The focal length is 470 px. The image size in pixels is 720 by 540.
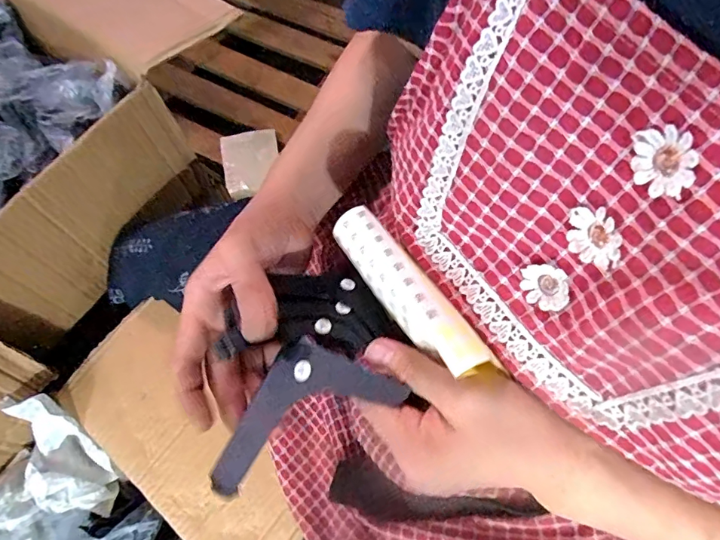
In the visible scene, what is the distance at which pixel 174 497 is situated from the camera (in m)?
0.506

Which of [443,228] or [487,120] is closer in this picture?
[487,120]

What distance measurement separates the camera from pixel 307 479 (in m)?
0.425

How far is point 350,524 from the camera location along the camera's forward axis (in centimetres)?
39.7

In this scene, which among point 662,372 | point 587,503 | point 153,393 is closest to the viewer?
point 662,372

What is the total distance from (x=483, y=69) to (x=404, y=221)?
0.099 m

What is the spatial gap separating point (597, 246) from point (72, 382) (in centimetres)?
58.4

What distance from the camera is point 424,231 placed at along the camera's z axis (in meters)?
0.274

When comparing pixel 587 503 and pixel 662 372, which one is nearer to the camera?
pixel 662 372

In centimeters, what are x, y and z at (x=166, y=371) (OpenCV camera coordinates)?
(-22.1, 11.5, 52.9)

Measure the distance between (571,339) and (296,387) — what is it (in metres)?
0.154

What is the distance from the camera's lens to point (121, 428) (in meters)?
0.526

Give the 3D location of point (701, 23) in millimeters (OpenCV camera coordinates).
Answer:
(138, -100, 188)

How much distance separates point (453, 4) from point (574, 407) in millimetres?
207

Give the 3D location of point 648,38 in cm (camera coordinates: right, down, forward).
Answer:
(10.4, -8.4, 16.8)

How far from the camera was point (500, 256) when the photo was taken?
9.69 inches

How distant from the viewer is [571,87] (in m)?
0.196

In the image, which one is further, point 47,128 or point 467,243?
point 47,128

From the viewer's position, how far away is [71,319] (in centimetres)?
59.6

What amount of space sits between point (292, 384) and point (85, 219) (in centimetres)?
45.2

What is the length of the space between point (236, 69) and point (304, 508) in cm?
109.5

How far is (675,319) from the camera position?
17.7 cm

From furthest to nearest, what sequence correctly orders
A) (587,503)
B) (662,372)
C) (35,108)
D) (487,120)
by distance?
(35,108) > (587,503) > (487,120) > (662,372)
